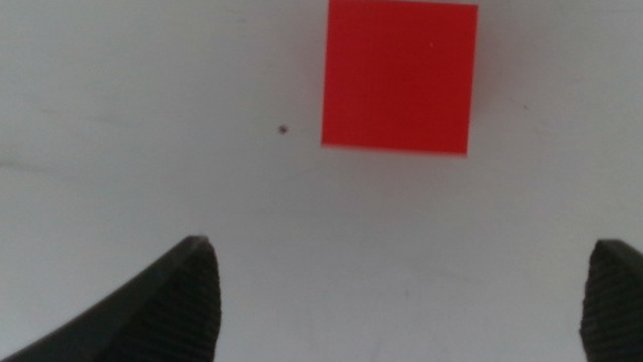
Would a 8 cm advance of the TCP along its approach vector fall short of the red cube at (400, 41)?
Yes.
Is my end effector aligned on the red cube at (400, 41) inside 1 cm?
No.
